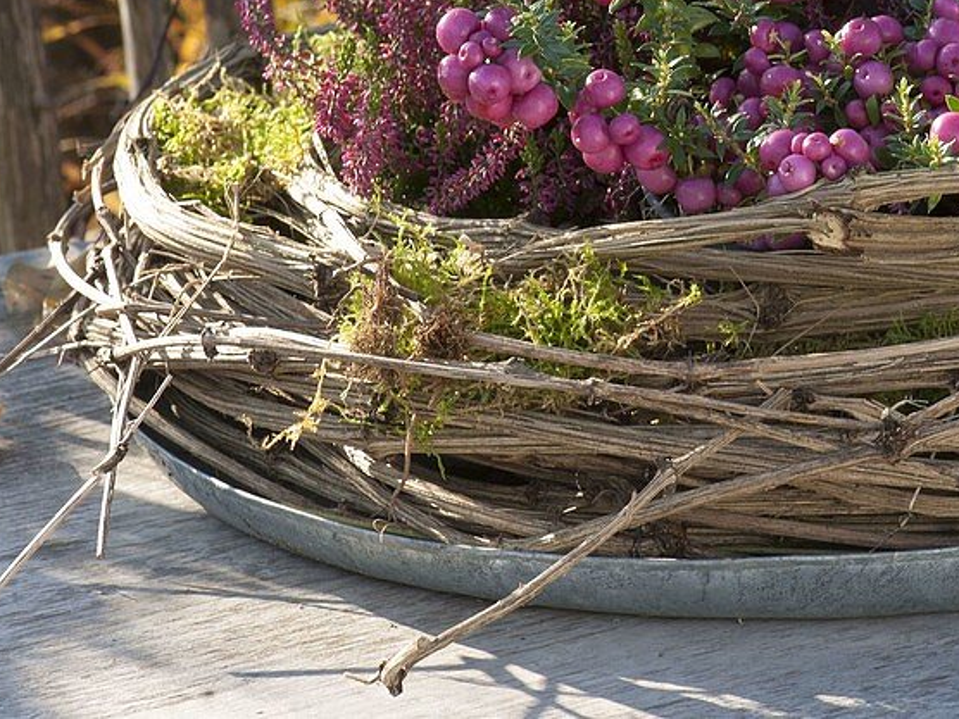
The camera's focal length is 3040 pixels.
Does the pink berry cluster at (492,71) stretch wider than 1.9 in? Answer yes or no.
no
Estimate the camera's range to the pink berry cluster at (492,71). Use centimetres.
77.3 cm
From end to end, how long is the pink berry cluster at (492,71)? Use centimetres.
3.8 cm
